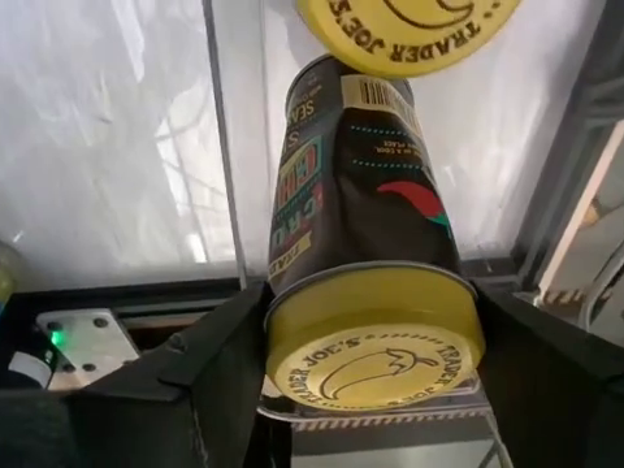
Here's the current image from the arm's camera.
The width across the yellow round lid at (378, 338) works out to 0.043 m.
